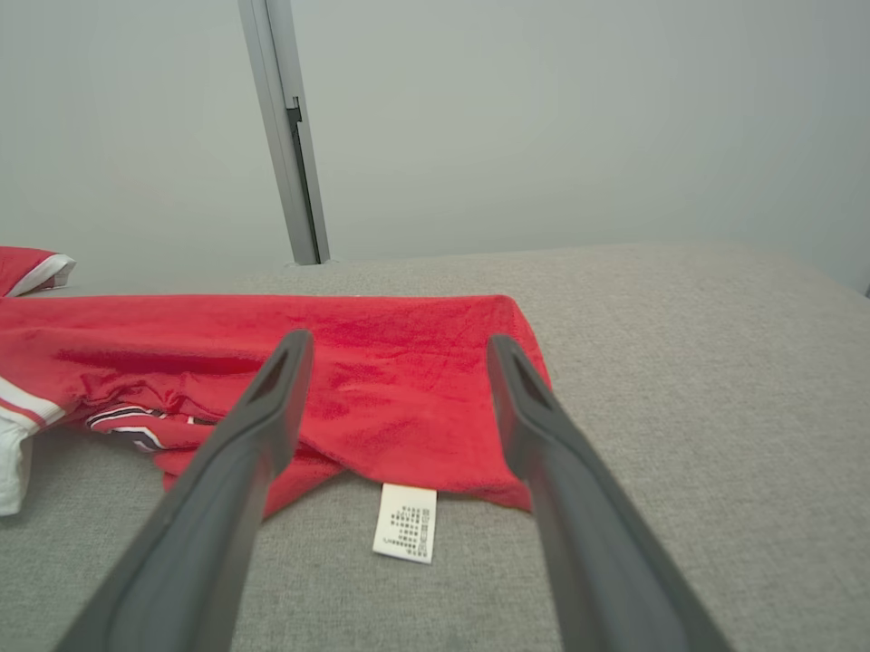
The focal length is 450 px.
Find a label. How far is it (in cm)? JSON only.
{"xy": [407, 522], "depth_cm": 19.5}
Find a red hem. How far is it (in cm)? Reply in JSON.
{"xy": [407, 363], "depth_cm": 25.8}
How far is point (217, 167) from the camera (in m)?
0.694
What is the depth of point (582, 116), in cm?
64.7
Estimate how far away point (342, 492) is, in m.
0.212
